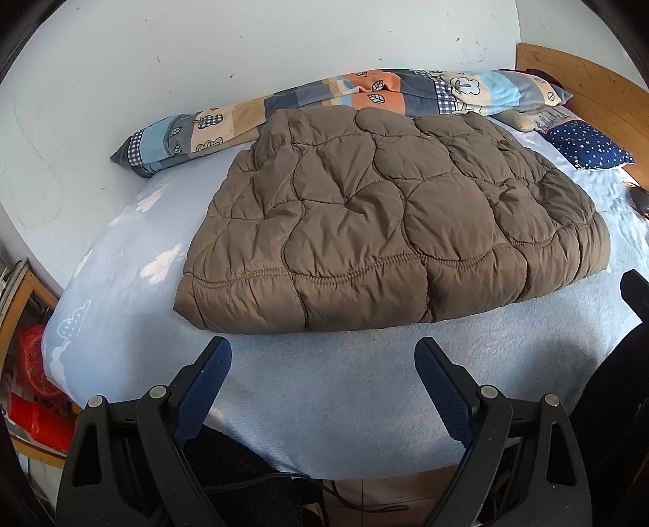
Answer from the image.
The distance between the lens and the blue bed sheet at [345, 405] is 7 inches.
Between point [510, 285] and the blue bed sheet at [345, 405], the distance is 7 inches.
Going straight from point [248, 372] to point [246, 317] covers 3 inches.
